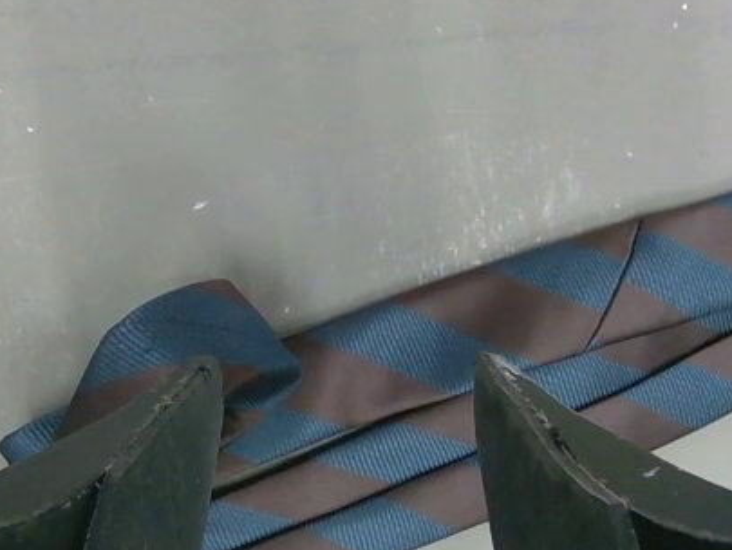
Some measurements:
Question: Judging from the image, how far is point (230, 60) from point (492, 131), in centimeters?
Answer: roughly 8.2 centimeters

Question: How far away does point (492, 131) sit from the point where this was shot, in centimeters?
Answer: roughly 22.0 centimeters

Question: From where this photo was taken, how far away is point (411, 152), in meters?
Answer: roughly 0.216 meters

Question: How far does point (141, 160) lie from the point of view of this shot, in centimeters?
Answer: roughly 20.1 centimeters

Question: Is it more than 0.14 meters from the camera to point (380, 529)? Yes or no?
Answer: yes

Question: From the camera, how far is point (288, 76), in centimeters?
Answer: roughly 20.7 centimeters

